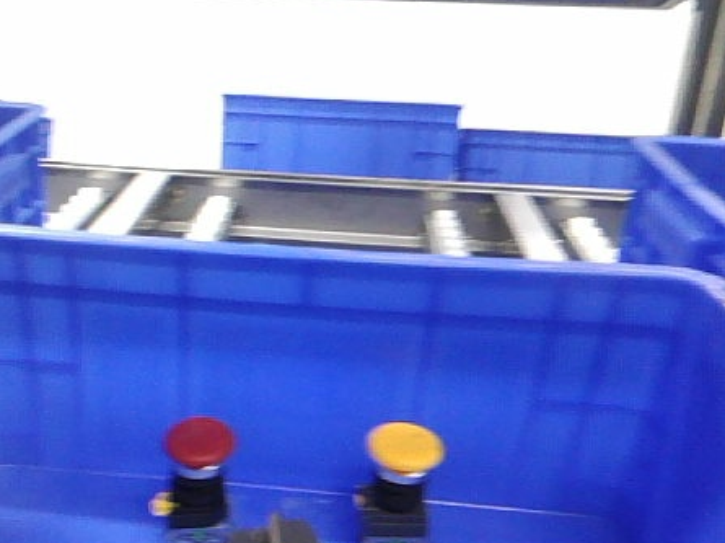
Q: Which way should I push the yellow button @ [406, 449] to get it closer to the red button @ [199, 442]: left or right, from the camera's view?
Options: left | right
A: left
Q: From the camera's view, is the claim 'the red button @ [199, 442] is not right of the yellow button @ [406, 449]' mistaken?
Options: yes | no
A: no
